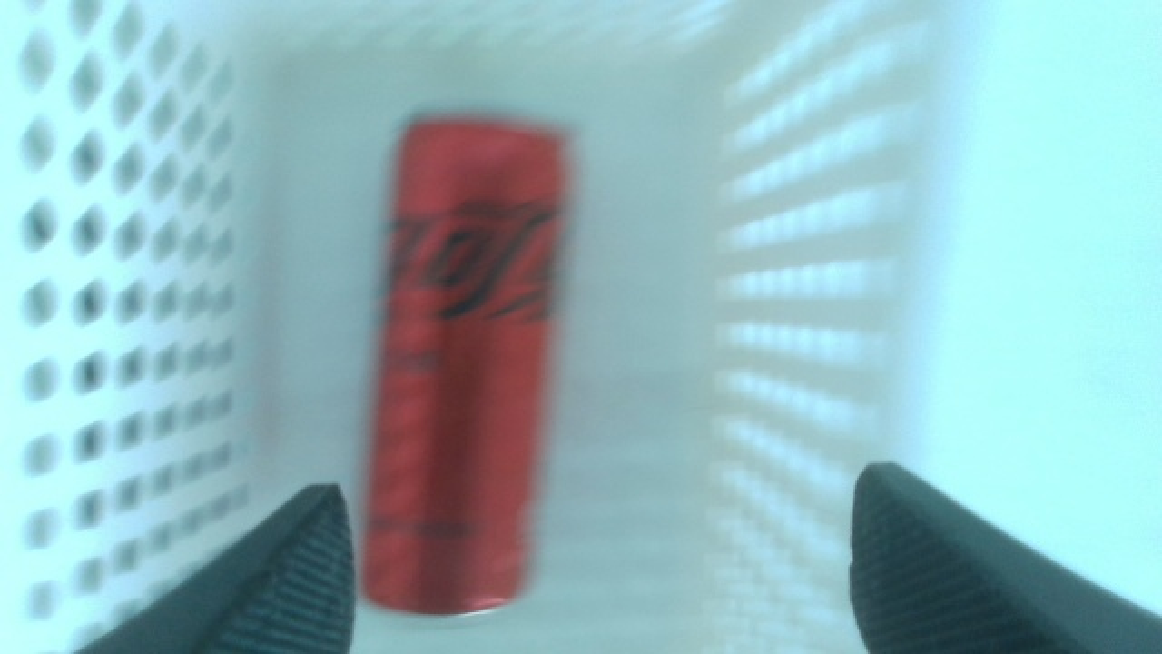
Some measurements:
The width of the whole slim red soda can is 4.4 cm.
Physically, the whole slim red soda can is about 12.8 cm in length.
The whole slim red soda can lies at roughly 21.3 cm from the camera.
